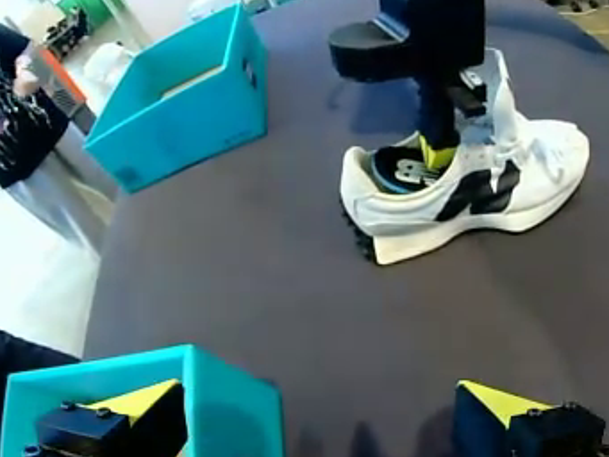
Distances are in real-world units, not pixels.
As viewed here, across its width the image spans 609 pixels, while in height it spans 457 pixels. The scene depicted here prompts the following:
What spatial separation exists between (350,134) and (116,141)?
0.390 m

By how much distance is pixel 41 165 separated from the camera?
112.9 cm

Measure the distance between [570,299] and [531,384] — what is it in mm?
95

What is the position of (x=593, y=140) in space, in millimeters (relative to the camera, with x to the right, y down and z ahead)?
(374, -121, 377)

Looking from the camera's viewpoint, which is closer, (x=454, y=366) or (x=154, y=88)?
(x=454, y=366)

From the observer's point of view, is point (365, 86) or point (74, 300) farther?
point (74, 300)

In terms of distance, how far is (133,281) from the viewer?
0.537m

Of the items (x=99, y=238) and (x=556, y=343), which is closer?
(x=556, y=343)

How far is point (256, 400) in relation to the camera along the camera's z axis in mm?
310

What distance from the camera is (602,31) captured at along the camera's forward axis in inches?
60.91

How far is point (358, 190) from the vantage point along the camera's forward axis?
1.107 ft

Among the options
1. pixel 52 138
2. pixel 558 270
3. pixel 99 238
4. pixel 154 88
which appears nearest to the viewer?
pixel 558 270

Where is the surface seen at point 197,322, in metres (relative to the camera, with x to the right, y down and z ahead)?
(-0.134, 0.115, 0.447)

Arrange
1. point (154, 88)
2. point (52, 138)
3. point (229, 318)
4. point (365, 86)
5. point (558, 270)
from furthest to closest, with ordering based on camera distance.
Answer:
1. point (52, 138)
2. point (154, 88)
3. point (365, 86)
4. point (229, 318)
5. point (558, 270)

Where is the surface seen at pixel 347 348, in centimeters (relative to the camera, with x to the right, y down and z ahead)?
(4.2, 11.9, 35.9)

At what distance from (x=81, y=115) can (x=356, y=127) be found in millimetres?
3234

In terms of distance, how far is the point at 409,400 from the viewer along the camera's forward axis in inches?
12.06

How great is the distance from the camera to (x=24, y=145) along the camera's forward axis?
1.048 m

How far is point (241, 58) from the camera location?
610 millimetres

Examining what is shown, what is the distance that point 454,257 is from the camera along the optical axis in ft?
1.216

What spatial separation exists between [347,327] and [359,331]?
0.046 ft

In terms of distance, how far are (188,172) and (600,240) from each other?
2.045 ft

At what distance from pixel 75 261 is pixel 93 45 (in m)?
4.504
